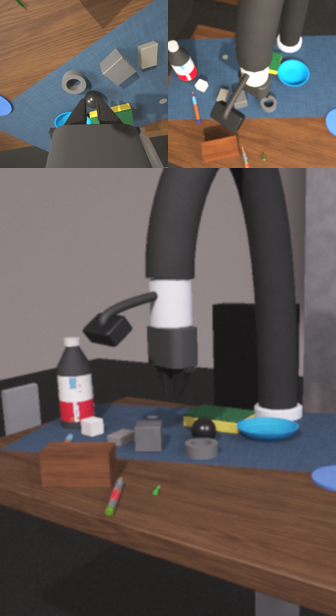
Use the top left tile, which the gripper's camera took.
Question: The roll of tape at (72, 88) sideways from the fingers: how far?
Answer: Estimate: 0.035 m to the left.

Question: The ball at (92, 98) sideways from the fingers: how far?
Answer: Estimate: 0.008 m to the right.

Question: The coin at (163, 100) sideways from the fingers: how far?
Answer: Estimate: 0.200 m to the right.

Question: The block at (117, 67) sideways from the fingers: how far?
Answer: Estimate: 0.045 m to the right.

Question: The sponge at (119, 111) sideways from the fingers: how far?
Answer: Estimate: 0.083 m to the right.

Question: how far forward must the claw go to be level with the block at (117, 67)
Answer: 0.053 m ahead.

